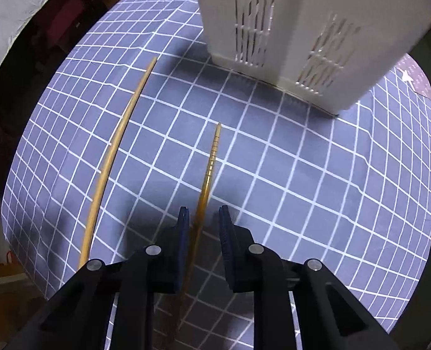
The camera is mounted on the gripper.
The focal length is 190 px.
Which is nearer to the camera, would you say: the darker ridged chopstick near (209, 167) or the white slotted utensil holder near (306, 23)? the white slotted utensil holder
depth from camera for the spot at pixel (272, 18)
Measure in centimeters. 8.3 centimeters
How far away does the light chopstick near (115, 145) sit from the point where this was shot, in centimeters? 15.7 centimeters
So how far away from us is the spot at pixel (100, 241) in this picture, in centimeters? 14.5 centimeters
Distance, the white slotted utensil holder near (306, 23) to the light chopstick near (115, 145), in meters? 0.176 meters
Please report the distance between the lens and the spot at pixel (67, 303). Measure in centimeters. 4.4 centimeters
